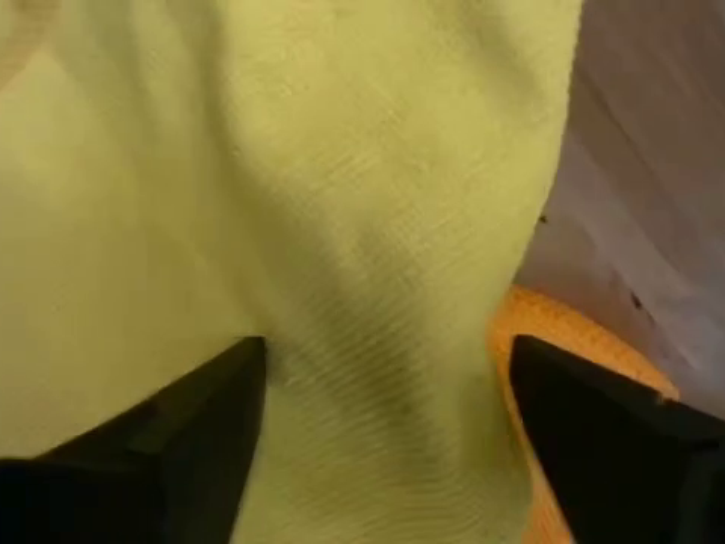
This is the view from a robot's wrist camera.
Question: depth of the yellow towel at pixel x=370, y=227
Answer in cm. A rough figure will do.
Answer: 10

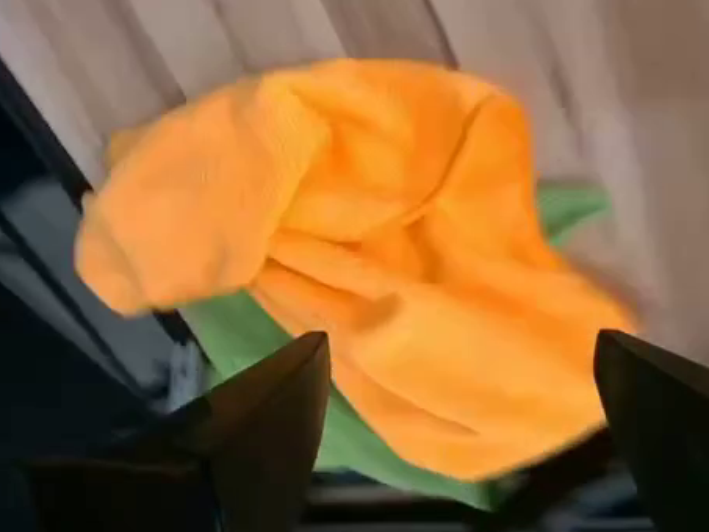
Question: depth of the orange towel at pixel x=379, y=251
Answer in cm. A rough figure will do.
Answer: 22

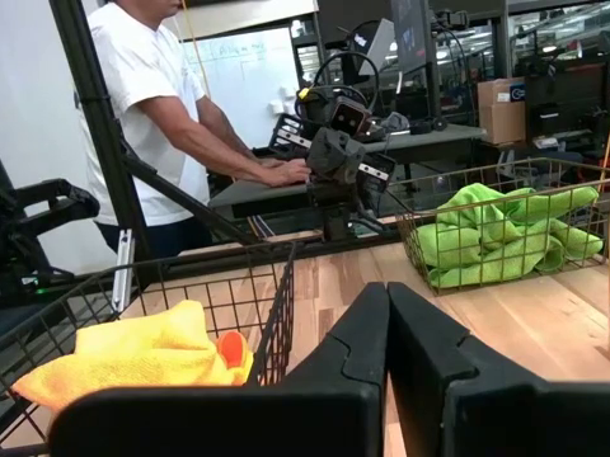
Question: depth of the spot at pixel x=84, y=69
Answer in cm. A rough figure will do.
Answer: 69

